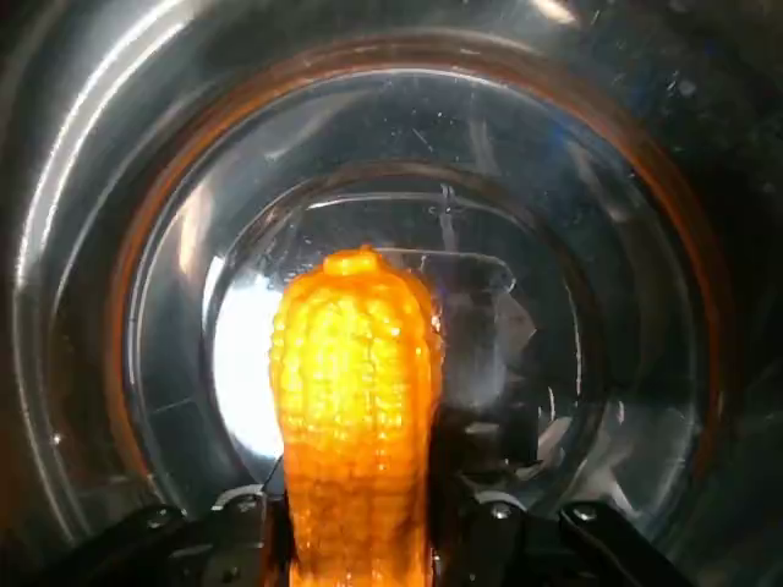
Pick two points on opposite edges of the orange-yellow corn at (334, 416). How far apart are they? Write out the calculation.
Actual size ≈ 3.8 cm
Opposite edges: (277, 416), (434, 416)
Apparent size = 434 − 277 = 157 px
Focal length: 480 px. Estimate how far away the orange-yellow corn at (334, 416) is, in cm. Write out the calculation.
Distance = focal length × actual size ÷ apparent size = 480 × 3.8 ÷ 157 = 11.6 cm
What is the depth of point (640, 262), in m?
0.159
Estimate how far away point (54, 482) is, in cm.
15.8
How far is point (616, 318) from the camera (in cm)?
16.2
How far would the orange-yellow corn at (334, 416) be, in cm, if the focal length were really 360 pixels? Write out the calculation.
Distance = focal length × actual size ÷ apparent size = 360 × 3.8 ÷ 157 = 8.7 cm
